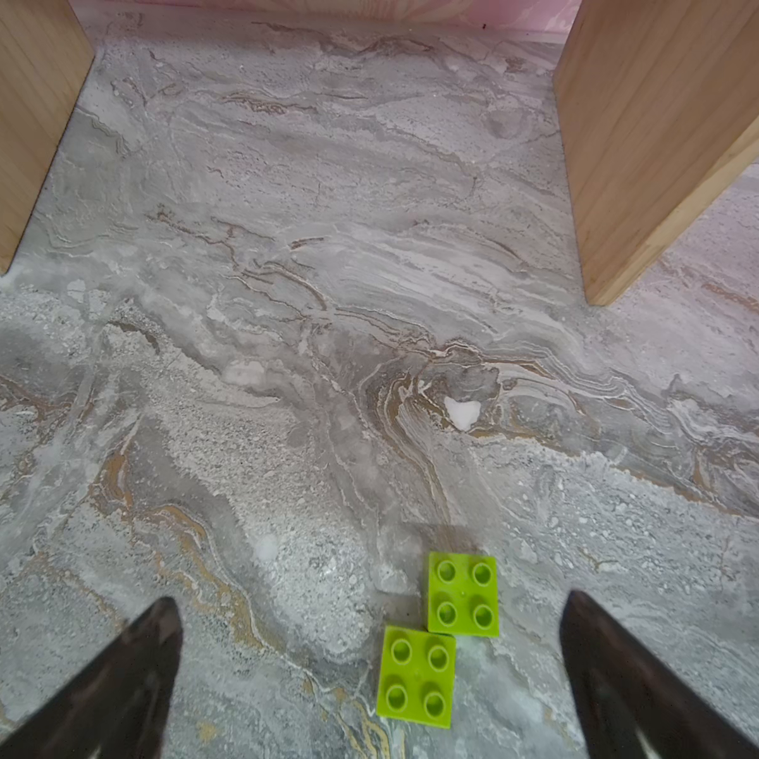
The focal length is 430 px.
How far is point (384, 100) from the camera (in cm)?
33.6
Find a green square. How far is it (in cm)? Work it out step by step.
Position in the image: (417, 654)
Endpoints: (380, 672), (453, 681)
Size in pixels = √((453 − 380)² + (681 − 672)²) = 74 px
Physical size ≈ 3.2 cm
Depth = focal length × physical size ÷ size in pixels = 430 × 3.2 ÷ 74 = 18.6 cm
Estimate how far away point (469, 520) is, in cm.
22.6
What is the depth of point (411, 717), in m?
0.18
